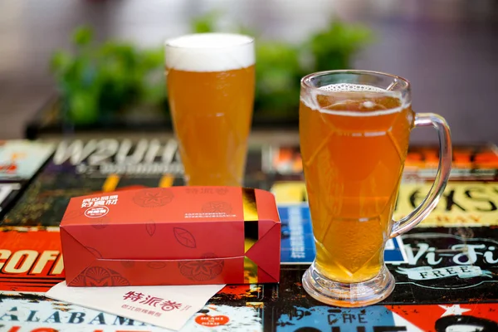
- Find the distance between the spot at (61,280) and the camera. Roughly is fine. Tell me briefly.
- About 73 cm.
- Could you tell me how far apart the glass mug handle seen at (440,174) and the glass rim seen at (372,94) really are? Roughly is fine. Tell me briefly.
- About 9 cm apart.
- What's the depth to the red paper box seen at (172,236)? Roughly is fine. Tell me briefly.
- About 70 cm from the camera.
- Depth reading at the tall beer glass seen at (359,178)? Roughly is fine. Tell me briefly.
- About 69 cm.
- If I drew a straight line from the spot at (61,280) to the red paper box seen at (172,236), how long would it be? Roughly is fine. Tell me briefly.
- My estimate is 10 cm.
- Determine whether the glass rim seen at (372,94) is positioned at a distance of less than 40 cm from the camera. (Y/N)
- N
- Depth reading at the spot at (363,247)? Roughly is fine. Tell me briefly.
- It's roughly 72 cm from the lens.
